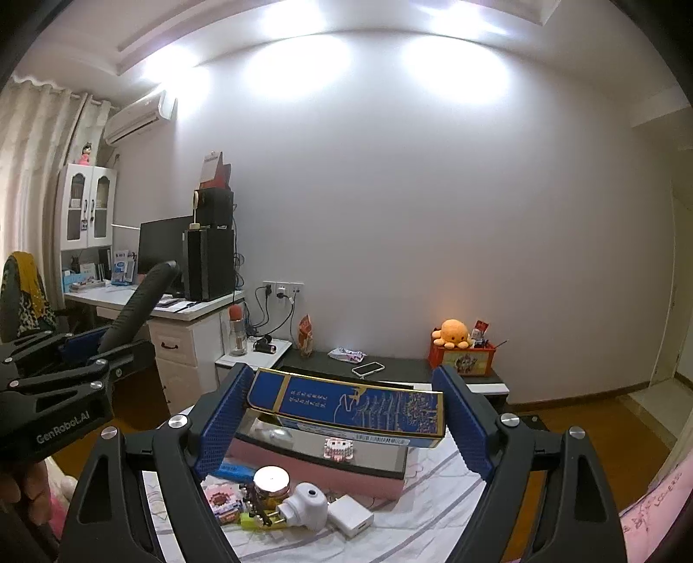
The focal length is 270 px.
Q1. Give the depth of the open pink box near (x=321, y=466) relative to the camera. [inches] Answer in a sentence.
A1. The open pink box near (x=321, y=466) sits 11.3 in from the camera.

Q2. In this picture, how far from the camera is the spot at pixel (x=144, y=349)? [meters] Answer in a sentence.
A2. In this image, the depth of the spot at pixel (x=144, y=349) is roughly 0.137 m.

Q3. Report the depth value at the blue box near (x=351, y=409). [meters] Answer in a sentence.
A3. The estimated depth of the blue box near (x=351, y=409) from the camera is 0.087 m.

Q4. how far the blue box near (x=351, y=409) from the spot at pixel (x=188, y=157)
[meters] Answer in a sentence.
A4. The distance of the blue box near (x=351, y=409) from the spot at pixel (x=188, y=157) is about 1.944 m.

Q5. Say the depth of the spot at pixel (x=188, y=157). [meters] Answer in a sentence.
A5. The spot at pixel (x=188, y=157) lies at roughly 1.409 m from the camera.

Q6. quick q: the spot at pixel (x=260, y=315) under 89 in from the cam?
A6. Yes.

